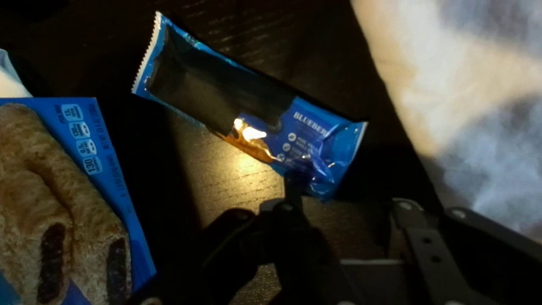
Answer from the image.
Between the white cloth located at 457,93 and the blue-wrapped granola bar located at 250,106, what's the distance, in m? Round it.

0.10 meters.

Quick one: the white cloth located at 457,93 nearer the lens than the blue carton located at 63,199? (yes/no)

Yes.

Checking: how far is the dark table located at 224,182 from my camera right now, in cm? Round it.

20 centimeters.

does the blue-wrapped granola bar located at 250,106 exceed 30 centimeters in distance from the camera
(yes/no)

No.

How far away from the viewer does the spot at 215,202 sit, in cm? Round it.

20 centimeters.

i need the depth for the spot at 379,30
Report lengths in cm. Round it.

14 centimeters.

